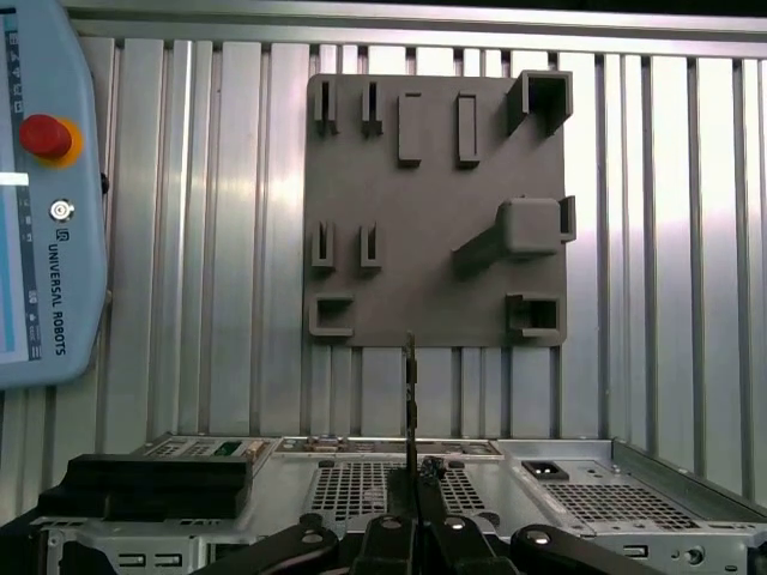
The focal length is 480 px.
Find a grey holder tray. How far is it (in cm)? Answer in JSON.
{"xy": [440, 216], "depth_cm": 37.6}
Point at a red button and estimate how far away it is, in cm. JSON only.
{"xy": [46, 138], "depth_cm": 32.1}
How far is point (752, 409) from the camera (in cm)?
38.2
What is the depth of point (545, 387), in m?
0.38
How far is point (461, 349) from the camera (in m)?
0.38
